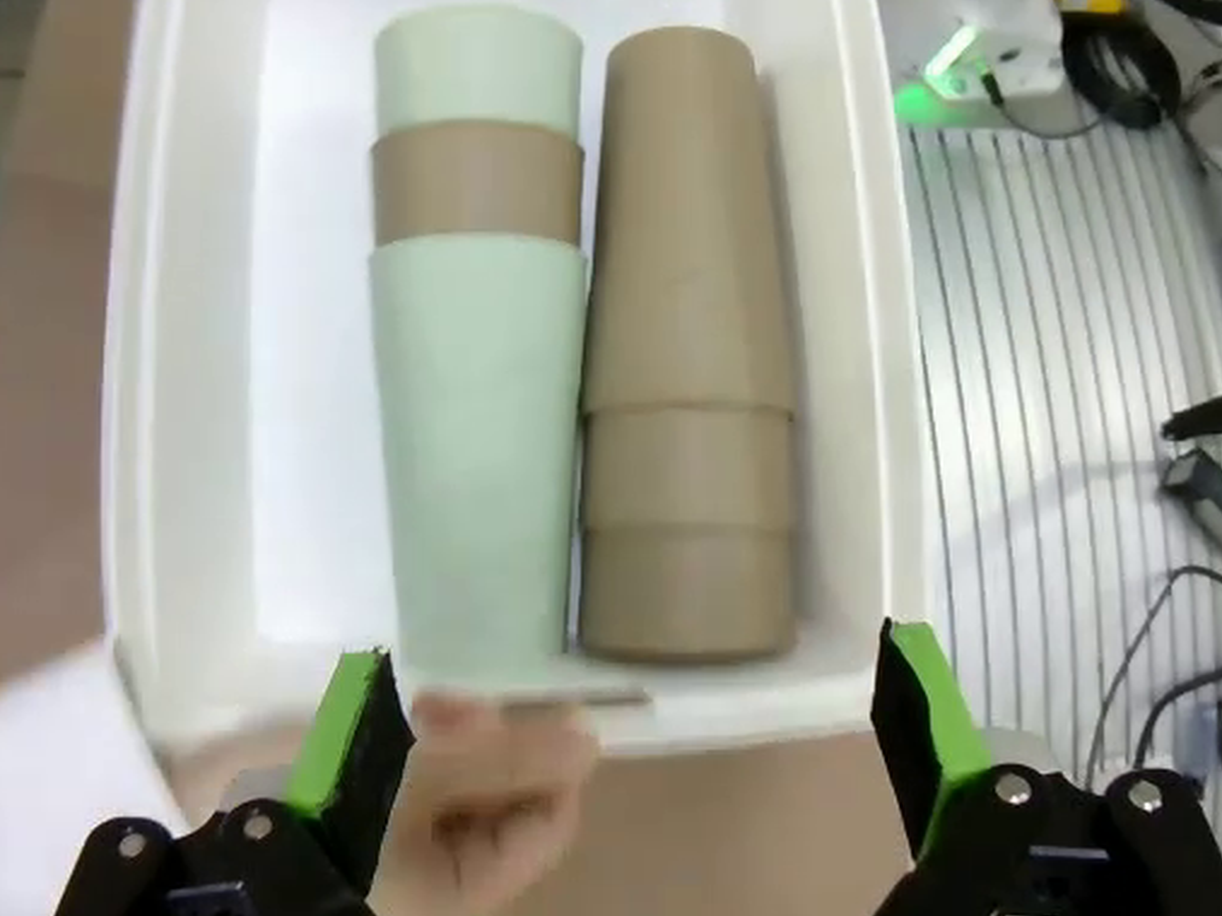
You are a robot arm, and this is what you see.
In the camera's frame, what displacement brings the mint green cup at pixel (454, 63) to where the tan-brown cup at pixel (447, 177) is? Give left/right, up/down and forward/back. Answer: 0.1 inches to the left / 1.6 inches down / 0.0 inches forward.
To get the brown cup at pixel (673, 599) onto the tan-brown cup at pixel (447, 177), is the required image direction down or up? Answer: Up.
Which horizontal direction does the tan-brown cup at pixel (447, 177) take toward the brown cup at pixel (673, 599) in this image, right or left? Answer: Right.
